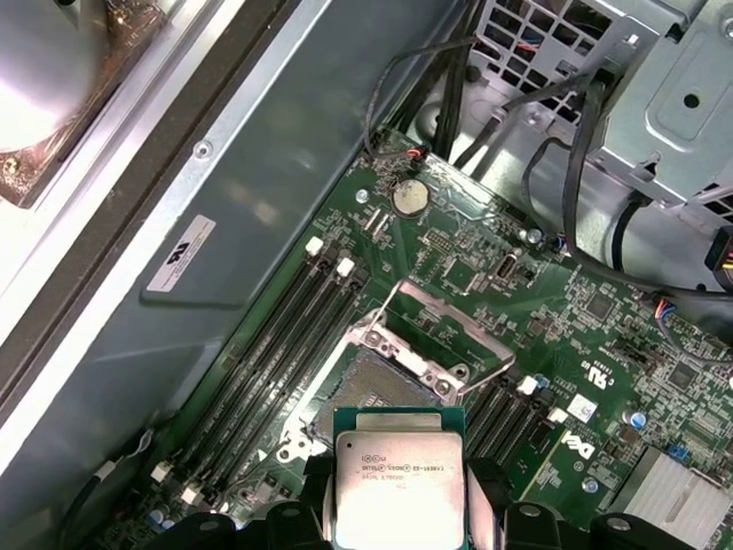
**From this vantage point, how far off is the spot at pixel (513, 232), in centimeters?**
25.8 centimeters.

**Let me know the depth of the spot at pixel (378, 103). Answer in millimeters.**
247 millimeters.

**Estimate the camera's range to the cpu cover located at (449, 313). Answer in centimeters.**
25.6 centimeters.

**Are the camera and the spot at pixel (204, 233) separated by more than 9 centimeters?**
Yes.

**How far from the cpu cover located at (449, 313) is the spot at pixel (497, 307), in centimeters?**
2.7 centimeters.

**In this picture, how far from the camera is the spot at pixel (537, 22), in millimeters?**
214 millimeters.

